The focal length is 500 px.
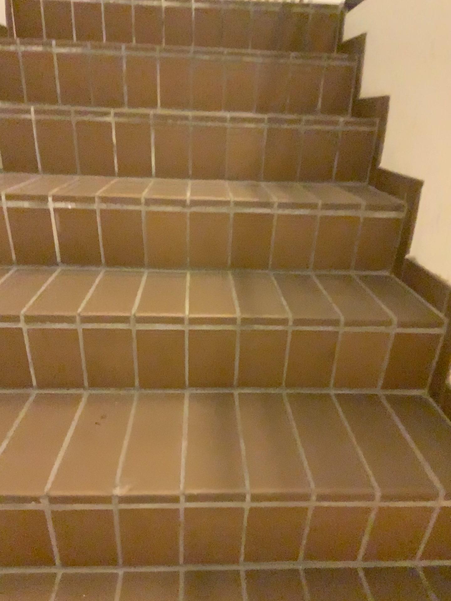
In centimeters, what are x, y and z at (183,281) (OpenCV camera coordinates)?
(-10, -3, 115)

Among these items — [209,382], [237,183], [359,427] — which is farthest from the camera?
[237,183]

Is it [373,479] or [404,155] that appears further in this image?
[404,155]

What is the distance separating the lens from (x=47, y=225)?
1.17 metres

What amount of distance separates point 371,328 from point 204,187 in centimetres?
53

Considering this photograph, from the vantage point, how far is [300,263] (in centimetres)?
124

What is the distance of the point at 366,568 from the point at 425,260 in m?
0.63

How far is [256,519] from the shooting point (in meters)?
0.83

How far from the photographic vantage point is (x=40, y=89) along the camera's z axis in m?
1.56

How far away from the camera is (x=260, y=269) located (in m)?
1.23

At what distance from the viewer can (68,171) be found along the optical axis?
138 centimetres

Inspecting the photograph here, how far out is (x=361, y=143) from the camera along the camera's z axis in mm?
1395

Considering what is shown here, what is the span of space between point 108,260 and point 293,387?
0.54 m

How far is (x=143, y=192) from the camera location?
116cm

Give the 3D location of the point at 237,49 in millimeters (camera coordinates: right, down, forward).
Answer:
(42, -807, 1633)

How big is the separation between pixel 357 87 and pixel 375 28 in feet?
0.60

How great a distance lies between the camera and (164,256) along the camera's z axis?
1.21 m

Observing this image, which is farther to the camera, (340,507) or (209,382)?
(209,382)

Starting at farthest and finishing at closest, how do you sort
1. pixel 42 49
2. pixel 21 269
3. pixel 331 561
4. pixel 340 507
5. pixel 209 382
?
pixel 42 49 → pixel 21 269 → pixel 209 382 → pixel 331 561 → pixel 340 507

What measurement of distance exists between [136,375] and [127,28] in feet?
4.29

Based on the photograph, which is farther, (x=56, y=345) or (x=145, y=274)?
(x=145, y=274)

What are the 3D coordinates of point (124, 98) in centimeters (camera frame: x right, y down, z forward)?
(-31, -61, 154)

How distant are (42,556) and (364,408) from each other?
0.65m
